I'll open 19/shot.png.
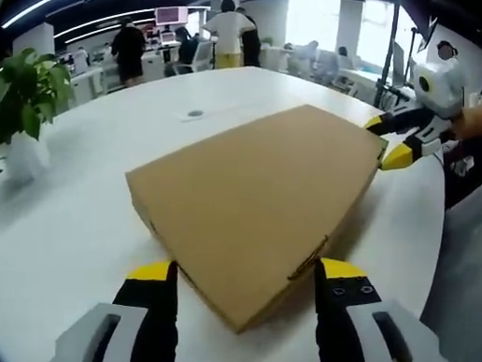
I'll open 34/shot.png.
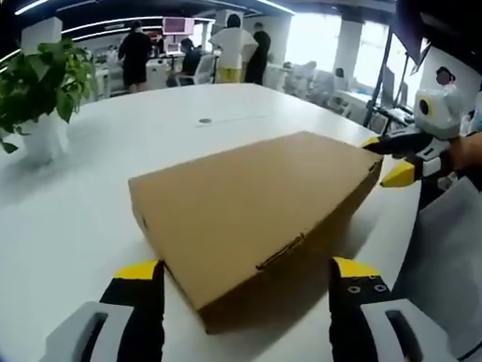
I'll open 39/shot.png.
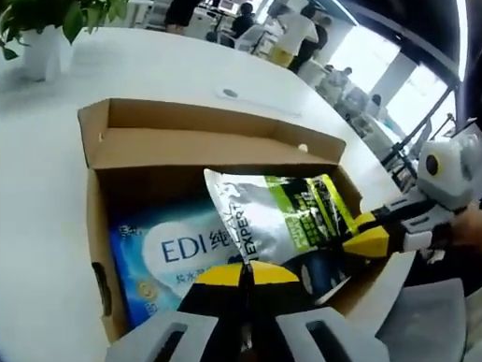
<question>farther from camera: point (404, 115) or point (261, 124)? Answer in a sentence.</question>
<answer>Point (404, 115) is the farther one.</answer>
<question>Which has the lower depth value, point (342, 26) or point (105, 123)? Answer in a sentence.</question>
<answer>That's point (105, 123).</answer>
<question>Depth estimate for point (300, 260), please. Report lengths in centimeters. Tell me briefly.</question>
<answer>13.7 cm from the camera.</answer>
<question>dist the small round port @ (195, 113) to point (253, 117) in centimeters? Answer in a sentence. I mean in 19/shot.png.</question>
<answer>They're about 15.5 cm apart.</answer>
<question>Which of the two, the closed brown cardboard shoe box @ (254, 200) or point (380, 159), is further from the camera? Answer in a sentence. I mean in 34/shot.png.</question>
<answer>Point (380, 159) is the more distant one.</answer>
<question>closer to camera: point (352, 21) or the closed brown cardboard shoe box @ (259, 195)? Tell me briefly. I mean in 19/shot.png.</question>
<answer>Should be the closed brown cardboard shoe box @ (259, 195).</answer>
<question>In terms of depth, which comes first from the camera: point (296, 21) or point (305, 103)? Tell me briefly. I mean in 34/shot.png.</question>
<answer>Point (305, 103), it seems.</answer>
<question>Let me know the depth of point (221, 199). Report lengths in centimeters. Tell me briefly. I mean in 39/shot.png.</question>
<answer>About 13.4 cm.</answer>
